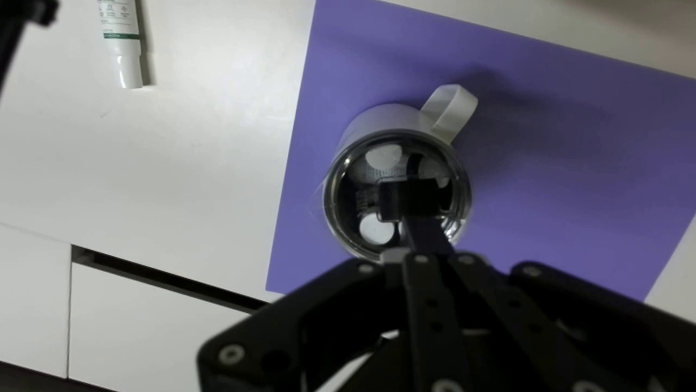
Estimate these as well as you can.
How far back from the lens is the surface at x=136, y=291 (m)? 0.387 m
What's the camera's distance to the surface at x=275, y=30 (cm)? 28.9 cm
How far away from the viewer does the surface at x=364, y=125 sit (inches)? 9.8 in
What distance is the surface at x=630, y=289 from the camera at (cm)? 34.6 cm
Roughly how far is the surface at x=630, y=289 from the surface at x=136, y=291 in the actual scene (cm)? 45.2 cm
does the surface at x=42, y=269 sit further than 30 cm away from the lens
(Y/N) Y
